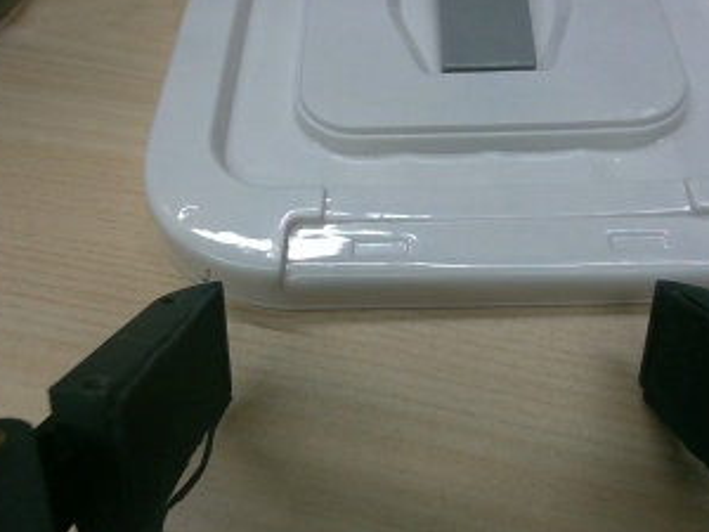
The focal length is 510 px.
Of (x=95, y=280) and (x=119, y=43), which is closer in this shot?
(x=95, y=280)

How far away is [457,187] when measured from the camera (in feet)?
0.374

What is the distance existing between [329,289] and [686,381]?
0.066m

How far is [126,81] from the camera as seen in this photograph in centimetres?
16.1

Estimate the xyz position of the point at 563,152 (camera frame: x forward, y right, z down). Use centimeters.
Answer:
(12.0, 5.0, -2.7)

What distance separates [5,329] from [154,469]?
0.078 metres

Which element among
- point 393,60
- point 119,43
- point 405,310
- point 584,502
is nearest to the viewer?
point 584,502

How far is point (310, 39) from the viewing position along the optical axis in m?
0.142

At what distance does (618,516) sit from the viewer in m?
0.087

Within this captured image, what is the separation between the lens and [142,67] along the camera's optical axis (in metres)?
0.164

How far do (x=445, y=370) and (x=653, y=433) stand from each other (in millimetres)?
41

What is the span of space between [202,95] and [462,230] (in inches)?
3.01

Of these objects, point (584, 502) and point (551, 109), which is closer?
point (584, 502)

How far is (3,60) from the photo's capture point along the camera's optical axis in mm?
172

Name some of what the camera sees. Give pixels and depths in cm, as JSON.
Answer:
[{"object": "wooden table", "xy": [17, 213], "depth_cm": 13.9}, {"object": "white plastic lid", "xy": [504, 239], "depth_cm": 10.5}, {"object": "grey strip", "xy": [492, 27], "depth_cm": 13.7}]

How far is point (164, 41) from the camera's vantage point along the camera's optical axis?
0.169 m

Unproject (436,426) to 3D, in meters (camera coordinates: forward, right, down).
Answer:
(0.099, 0.016, 0.031)

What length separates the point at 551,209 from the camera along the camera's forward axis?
0.109 metres
